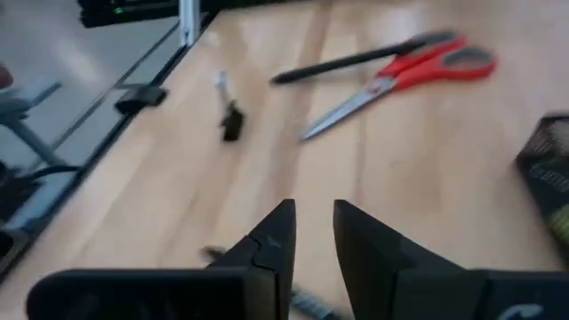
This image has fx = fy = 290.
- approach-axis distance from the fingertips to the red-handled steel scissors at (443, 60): 16.5 centimeters
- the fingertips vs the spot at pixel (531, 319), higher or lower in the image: higher
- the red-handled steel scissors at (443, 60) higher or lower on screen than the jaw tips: higher
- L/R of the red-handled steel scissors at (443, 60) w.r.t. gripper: right
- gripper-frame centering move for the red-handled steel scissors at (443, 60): 12.5 centimeters to the right and 5.1 centimeters up
